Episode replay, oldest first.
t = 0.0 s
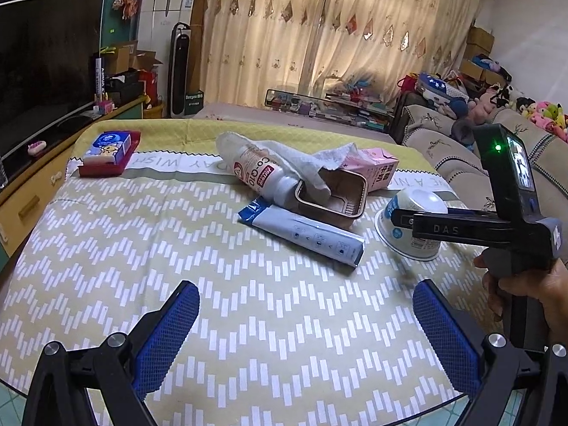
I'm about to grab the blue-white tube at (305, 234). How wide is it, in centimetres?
2.8
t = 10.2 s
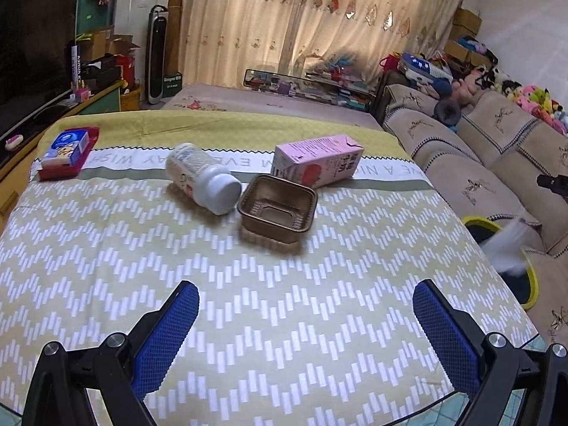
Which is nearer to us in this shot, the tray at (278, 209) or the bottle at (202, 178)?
bottle
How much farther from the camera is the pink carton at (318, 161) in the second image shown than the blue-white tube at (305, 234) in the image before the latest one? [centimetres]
5.0
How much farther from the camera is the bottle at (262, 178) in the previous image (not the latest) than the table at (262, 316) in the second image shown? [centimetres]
9.1
